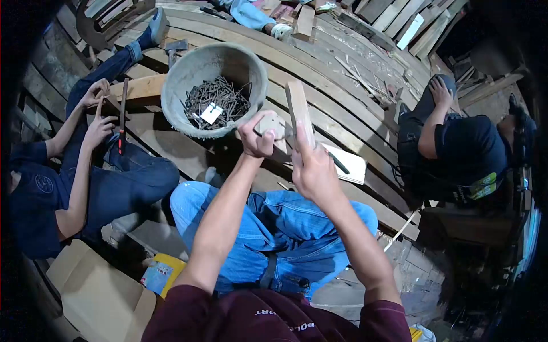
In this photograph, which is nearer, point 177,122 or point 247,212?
point 177,122

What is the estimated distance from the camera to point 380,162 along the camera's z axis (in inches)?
27.59

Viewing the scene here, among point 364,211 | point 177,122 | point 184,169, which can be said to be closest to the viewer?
point 177,122

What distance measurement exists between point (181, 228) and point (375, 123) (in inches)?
33.19

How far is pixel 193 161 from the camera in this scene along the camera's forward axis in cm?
57.2

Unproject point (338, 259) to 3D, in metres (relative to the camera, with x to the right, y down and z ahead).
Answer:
(0.172, 0.258, 0.432)

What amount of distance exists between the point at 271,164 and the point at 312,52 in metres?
0.686

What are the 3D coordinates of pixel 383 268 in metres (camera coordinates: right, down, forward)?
(0.206, 0.193, 0.255)

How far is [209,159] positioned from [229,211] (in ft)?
1.405

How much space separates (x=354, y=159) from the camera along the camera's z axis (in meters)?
0.642

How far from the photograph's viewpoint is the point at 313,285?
44.9cm

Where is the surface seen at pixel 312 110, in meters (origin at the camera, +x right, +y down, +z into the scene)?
(0.133, -0.229, 0.650)

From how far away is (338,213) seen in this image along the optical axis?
11.21 inches

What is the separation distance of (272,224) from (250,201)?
100 mm

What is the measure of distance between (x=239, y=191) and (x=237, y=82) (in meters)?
0.396

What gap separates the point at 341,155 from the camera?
0.628 meters

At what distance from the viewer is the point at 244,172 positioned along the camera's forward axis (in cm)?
34.4

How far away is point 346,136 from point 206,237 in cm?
62.0

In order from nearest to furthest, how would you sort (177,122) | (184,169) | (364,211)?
(177,122)
(364,211)
(184,169)

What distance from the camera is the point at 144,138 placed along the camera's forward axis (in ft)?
1.756

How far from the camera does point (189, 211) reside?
0.348m

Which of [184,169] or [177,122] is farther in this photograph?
[184,169]

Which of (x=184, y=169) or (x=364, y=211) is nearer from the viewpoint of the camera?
(x=364, y=211)
